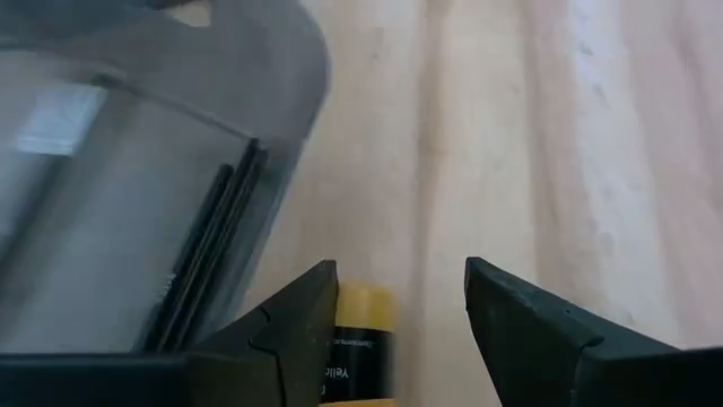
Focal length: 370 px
the point at (191,128) z-depth:
171 millimetres
the point at (40,198) depth from viewpoint:
166 millimetres
the point at (496,132) observed depth:
158 millimetres
lens-to-point at (301,237) distance:
151 millimetres
the point at (112,297) depth (from camera):
148 millimetres
